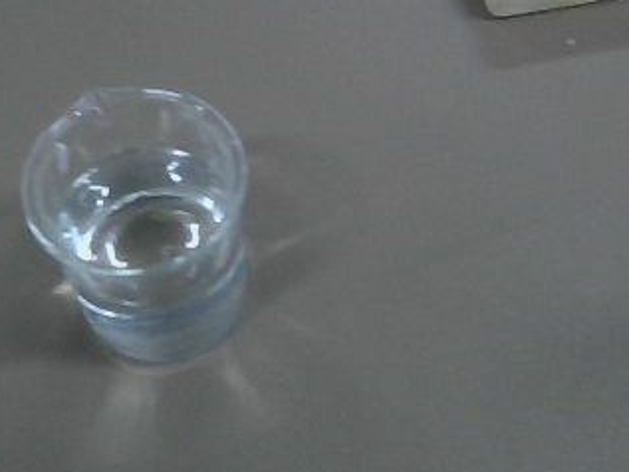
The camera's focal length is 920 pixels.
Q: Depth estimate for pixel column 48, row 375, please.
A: I'd say 24.3 centimeters.
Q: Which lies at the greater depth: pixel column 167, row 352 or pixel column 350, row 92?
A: Pixel column 350, row 92 is further.
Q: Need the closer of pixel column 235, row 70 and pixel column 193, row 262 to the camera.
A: Pixel column 193, row 262 is the nearer one.
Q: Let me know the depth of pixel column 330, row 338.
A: I'd say 25.1 centimeters.
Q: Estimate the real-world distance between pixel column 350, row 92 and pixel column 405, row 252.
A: I get 5.8 centimeters.
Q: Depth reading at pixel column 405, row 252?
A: About 26.3 centimeters.
